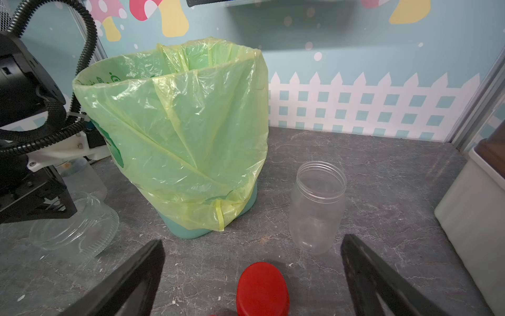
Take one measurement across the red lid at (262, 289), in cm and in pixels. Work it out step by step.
Physical size ~ 6.6 cm
Edge pixels: (237, 289), (287, 289)
Size in pixels = 287 - 237 = 50 px
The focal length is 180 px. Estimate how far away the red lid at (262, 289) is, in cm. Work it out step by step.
Distance = focal length * physical size / size in pixels = 180 * 6.6 / 50 = 23.8 cm
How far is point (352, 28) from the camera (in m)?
0.455
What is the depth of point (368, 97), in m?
0.519
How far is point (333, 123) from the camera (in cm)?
58.4
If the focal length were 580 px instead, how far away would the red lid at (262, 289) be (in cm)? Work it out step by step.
Distance = focal length * physical size / size in pixels = 580 * 6.6 / 50 = 76.6 cm
